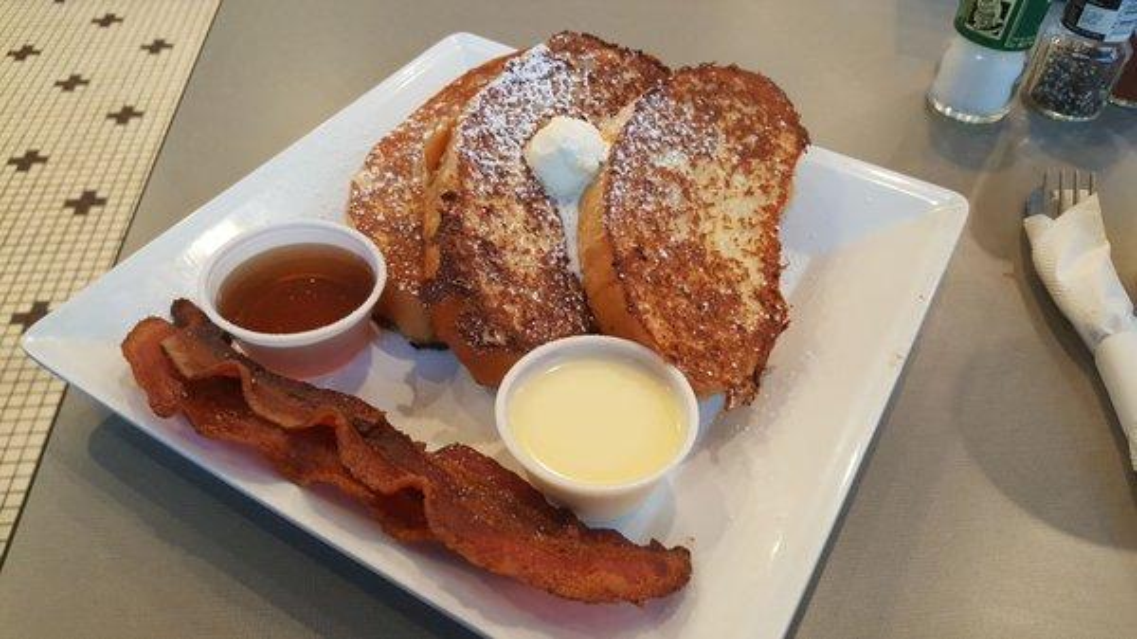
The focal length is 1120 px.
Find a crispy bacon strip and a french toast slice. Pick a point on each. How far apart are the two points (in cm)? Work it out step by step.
Crispy bacon strip: pixel (391, 471), depth ≈ 32.9 cm
French toast slice: pixel (514, 207), depth ≈ 40.0 cm
Offset in the image plane ≈ 9.0 cm
Depth offset = 40.0 − 32.9 = 7.1 cm
Total distance = √(offset in the image plane² + depth offset²) = √(9.0² + 7.1²) = 11.5 cm
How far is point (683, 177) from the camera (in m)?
0.42
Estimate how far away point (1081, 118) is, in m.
0.53
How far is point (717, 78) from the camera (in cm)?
45.1
